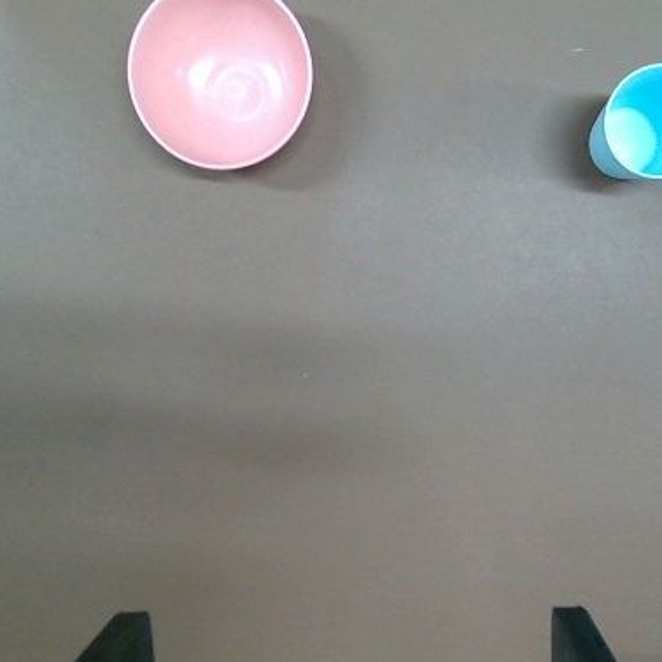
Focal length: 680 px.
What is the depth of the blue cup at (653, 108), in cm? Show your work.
Real span ≈ 8.1 cm
Edge pixels: (653, 65), (653, 177)
Apparent span = 177 − 65 = 112 px
Depth = focal length × real span ÷ apparent span = 680 × 8.1 ÷ 112 = 49.2 cm
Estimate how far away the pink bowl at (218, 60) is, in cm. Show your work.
Real span ≈ 13.6 cm
Edge pixels: (128, 71), (312, 71)
Apparent span = 312 − 128 = 184 px
Depth = focal length × real span ÷ apparent span = 680 × 13.6 ÷ 184 = 50.3 cm
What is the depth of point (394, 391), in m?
0.577
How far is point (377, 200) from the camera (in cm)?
55.3
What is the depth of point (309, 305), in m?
0.567
